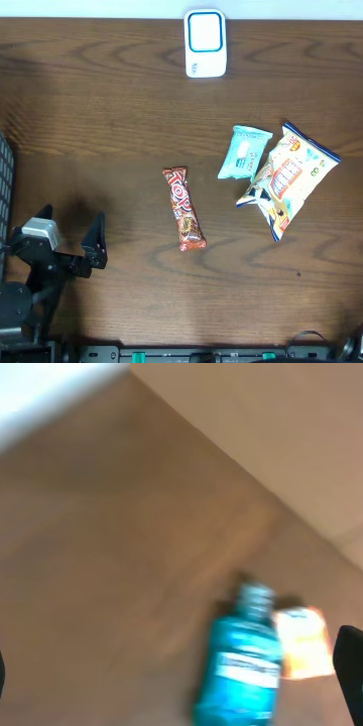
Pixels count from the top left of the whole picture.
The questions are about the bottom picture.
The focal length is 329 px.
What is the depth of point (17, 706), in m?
0.32
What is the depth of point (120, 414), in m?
0.44
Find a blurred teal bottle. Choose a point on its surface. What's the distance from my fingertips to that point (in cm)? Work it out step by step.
Where the fingertips would meet: pixel (158, 663), depth ~ 9.5 cm
Blurred teal bottle: pixel (242, 667), depth ~ 34.7 cm
Ahead = object depth - fingertip depth = 34.7 - 9.5 = 25.2 cm
Right of the fingertips ~ 8.9 cm
Down from the fingertips ~ 9.7 cm
Distance = sqrt(ahead**2 + right**2 + down**2) = sqrt(25.2**2 + 8.9**2 + 9.7**2) = 28.4 cm
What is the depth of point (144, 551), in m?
0.39
